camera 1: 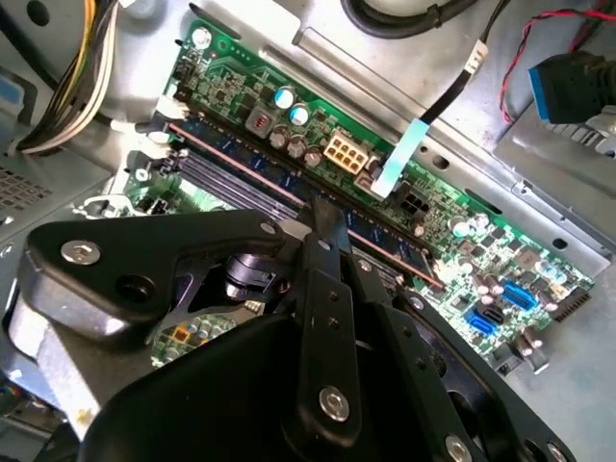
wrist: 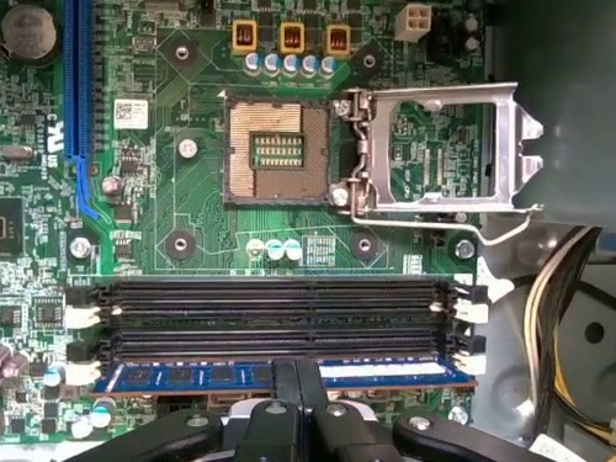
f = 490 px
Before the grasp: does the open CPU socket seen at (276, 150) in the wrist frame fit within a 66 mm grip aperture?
yes
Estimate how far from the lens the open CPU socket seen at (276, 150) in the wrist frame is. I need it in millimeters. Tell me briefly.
About 195 mm from the camera.
